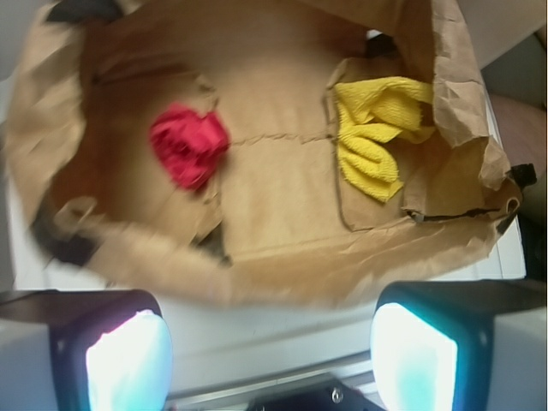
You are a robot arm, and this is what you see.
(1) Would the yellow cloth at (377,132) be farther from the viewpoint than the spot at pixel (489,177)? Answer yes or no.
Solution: Yes
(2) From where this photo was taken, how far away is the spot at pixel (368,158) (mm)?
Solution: Around 215 mm.
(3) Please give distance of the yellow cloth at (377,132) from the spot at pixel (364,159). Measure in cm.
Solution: roughly 2.2 cm
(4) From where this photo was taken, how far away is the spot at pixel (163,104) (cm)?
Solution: Around 23.0 cm.
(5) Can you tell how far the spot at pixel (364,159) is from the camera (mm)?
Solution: Close to 216 mm.
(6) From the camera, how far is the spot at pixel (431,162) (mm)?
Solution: The depth is 218 mm.
